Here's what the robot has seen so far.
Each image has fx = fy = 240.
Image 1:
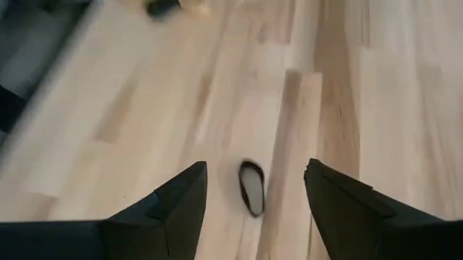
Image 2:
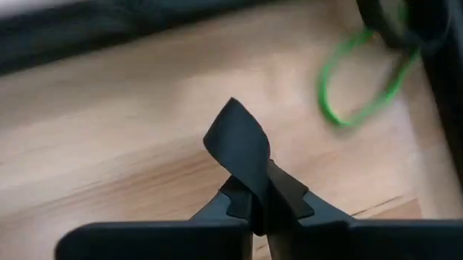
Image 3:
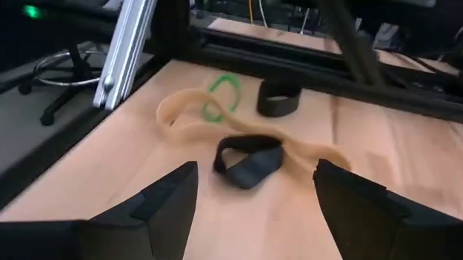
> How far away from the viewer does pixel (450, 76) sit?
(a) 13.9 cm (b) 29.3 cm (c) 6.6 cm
(b)
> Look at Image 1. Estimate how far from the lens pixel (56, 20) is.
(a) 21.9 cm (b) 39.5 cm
(b)
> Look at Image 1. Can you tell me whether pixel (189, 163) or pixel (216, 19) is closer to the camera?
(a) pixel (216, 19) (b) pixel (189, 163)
(b)
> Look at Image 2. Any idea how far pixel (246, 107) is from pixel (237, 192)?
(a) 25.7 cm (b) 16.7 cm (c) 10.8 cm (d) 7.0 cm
(d)
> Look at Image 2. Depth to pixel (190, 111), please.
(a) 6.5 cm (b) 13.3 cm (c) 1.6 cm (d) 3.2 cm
(b)
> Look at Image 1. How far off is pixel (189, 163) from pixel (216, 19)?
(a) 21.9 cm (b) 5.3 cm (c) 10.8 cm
(a)
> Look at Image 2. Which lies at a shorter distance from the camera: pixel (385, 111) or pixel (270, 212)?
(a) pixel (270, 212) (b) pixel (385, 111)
(a)
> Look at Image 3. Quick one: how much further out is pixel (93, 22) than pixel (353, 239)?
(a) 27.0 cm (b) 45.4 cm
(a)
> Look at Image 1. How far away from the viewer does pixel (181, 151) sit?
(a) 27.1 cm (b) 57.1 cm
(a)
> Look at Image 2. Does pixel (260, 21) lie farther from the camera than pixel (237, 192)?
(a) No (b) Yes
(b)
